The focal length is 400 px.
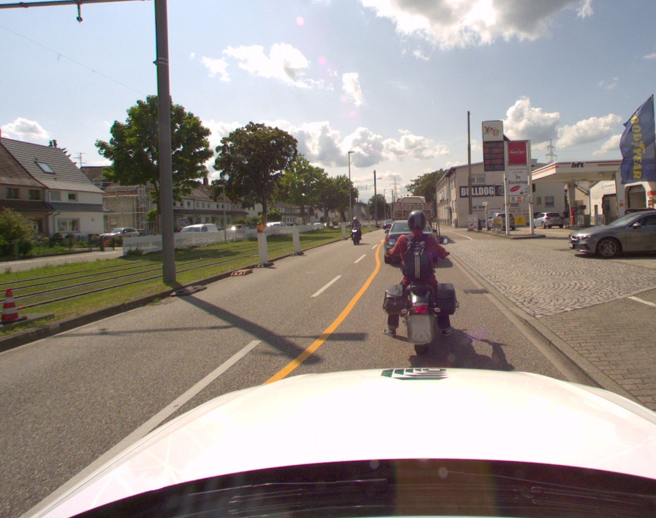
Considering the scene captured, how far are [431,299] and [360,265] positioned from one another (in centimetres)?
887

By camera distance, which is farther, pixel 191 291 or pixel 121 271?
pixel 121 271

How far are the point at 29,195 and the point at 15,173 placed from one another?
217cm

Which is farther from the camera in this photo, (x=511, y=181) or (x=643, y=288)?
(x=511, y=181)

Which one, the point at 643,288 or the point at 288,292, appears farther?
the point at 288,292

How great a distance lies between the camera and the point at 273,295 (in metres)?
8.97

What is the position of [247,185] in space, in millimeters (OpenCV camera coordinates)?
(-7187, -6983, 39667)

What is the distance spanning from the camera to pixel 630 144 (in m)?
14.1

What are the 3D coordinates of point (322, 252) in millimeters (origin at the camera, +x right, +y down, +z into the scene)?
(-100, -342, 19951)

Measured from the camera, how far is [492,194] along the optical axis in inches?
1806

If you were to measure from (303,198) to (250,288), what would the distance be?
157ft

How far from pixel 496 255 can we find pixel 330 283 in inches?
287

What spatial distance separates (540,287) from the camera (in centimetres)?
749

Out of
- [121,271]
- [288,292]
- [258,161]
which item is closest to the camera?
[288,292]

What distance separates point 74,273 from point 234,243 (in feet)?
55.9

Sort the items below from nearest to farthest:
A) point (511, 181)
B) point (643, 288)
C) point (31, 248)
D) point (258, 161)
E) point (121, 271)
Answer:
point (643, 288) → point (121, 271) → point (511, 181) → point (31, 248) → point (258, 161)

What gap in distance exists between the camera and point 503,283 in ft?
27.5

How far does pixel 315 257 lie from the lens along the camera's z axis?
1737 cm

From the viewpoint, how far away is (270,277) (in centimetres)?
1218

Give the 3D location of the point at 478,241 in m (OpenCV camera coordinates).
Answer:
(8.47, -0.89, 21.09)

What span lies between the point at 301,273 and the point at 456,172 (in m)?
39.5

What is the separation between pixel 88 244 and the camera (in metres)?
40.2

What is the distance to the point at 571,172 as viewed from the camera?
25346 mm
